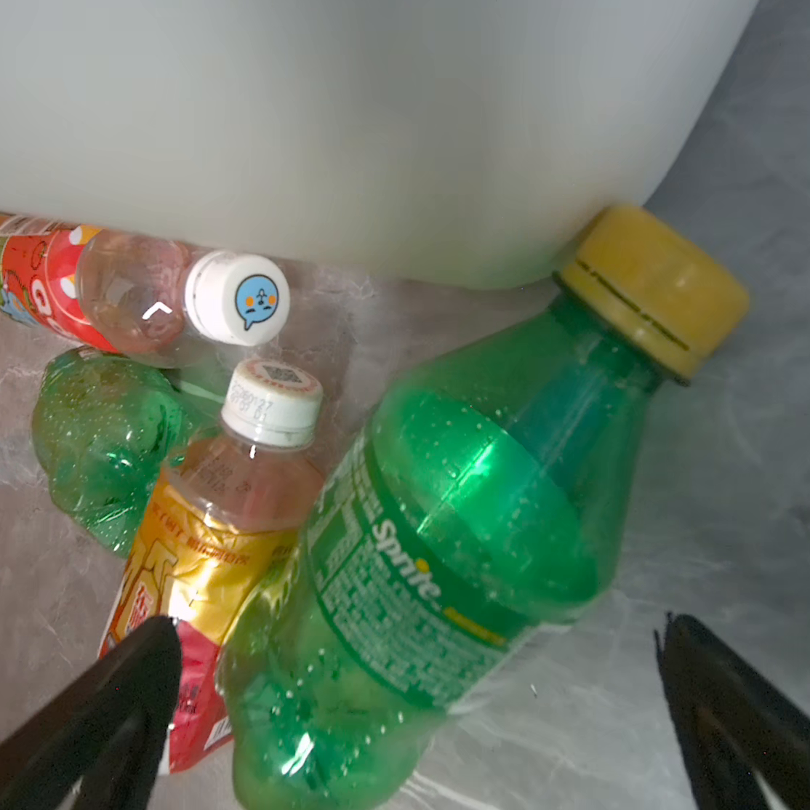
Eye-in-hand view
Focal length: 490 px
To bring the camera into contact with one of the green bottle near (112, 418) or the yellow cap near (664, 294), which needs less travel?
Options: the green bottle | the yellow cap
the yellow cap
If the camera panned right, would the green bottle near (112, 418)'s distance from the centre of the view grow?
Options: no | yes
yes
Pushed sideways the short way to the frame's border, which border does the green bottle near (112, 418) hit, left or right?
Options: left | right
left
